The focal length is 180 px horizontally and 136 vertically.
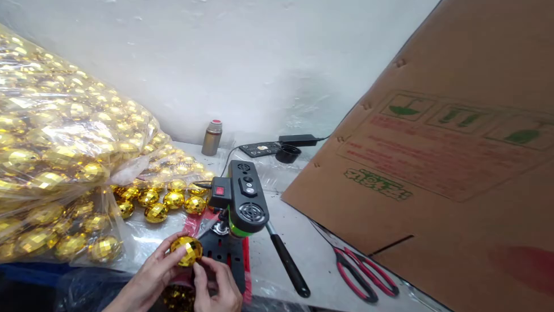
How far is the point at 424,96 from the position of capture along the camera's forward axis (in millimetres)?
391

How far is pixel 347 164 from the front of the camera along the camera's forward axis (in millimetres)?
493

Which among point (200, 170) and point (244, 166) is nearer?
point (244, 166)

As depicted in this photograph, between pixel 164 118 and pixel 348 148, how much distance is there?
0.67 metres

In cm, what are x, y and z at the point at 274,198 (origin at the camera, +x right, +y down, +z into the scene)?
(-1.2, 17.6, 62.0)

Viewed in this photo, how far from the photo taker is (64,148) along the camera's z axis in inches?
7.22

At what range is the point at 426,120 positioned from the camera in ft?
1.33

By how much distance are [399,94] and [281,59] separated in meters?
0.41

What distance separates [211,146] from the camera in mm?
678

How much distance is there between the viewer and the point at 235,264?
0.38m

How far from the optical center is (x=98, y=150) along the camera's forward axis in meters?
0.22

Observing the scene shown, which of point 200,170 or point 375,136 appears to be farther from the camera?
point 200,170

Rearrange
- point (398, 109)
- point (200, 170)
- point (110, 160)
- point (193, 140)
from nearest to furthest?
point (110, 160), point (398, 109), point (200, 170), point (193, 140)

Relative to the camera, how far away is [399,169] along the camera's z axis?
1.495 ft

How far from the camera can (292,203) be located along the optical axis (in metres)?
0.60

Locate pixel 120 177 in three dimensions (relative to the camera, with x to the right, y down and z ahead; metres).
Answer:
(-0.297, 0.061, 0.274)

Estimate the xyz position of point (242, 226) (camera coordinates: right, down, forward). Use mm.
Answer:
(-46, 122, 245)

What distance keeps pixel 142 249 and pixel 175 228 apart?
0.08m

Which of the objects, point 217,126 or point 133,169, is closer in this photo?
point 133,169

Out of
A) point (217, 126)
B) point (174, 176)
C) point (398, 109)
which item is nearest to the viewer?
point (398, 109)

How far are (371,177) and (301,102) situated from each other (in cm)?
45.6

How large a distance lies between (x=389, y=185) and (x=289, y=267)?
13.52 inches

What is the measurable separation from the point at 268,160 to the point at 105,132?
449 mm
